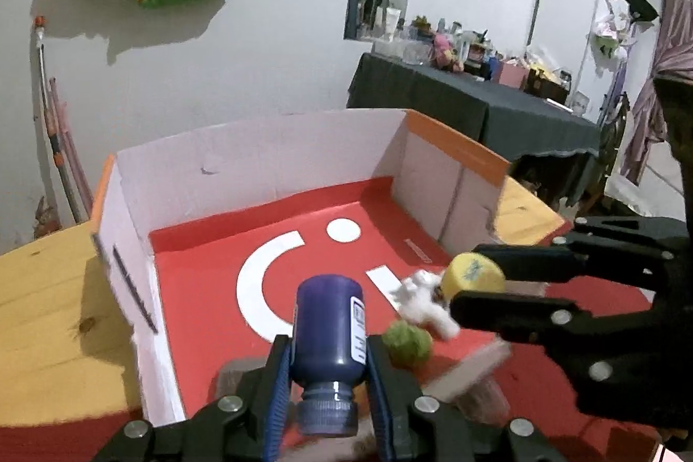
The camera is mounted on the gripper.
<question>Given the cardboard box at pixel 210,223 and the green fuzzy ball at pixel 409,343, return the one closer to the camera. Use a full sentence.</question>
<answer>Between the cardboard box at pixel 210,223 and the green fuzzy ball at pixel 409,343, the one more in the foreground is the green fuzzy ball.</answer>
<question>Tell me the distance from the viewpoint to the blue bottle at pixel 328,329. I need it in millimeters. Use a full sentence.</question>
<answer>From the viewpoint of this photo, the blue bottle at pixel 328,329 is 105 millimeters away.</answer>
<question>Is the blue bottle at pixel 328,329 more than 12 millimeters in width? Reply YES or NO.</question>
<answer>YES</answer>
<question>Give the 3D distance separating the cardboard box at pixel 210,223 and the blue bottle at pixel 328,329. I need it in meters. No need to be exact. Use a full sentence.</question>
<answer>The cardboard box at pixel 210,223 and the blue bottle at pixel 328,329 are 0.21 meters apart.</answer>
